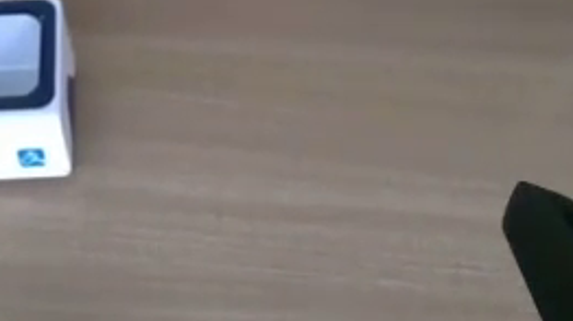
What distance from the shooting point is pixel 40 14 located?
479 millimetres

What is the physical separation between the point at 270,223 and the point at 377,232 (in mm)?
71

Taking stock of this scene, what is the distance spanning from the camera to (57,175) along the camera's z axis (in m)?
0.474

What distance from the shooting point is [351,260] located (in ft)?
1.553

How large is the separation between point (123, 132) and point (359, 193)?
6.73 inches

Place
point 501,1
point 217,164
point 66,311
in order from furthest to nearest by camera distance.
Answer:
point 501,1 → point 217,164 → point 66,311

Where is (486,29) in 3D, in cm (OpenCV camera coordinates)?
(15.7, -10.3, 62.4)

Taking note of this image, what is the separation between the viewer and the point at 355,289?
18.18 inches

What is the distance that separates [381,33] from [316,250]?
0.694ft

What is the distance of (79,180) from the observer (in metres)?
0.476

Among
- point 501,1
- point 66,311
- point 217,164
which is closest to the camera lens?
point 66,311

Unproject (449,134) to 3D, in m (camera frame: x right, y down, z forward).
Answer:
(0.116, -0.017, 0.551)

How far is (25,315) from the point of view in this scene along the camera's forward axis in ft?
1.349

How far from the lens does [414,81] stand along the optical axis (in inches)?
22.72

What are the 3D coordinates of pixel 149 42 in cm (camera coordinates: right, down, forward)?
(-10.7, -9.2, 56.3)

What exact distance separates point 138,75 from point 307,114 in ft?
0.424

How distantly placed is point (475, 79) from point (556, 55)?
7.6cm

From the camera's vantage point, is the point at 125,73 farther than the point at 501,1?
No

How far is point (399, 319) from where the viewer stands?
454 mm

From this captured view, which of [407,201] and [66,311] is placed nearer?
[66,311]

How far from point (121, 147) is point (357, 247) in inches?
6.95

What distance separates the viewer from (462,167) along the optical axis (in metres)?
0.534

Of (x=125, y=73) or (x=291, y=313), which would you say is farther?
(x=125, y=73)
